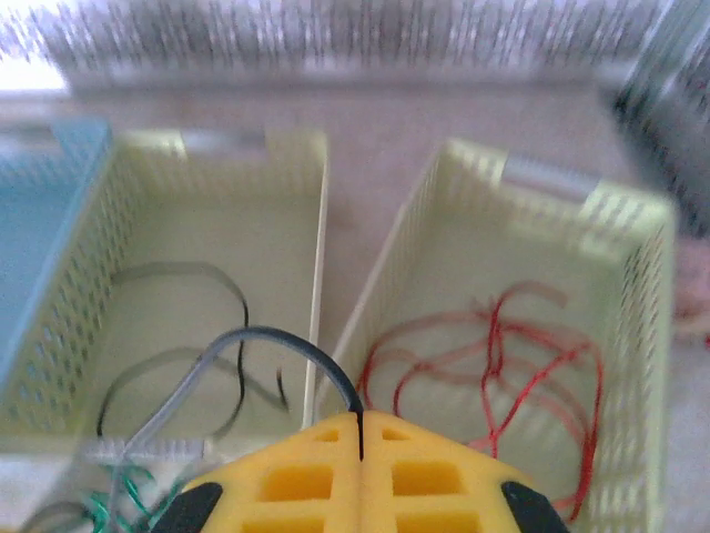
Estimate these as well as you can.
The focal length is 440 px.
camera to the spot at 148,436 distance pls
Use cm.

Depth: 34.2 cm.

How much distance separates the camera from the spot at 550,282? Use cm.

It's about 41.4 cm away.

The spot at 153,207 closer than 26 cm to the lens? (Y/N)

N

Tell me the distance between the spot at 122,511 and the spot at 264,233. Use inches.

10.4 in or so.

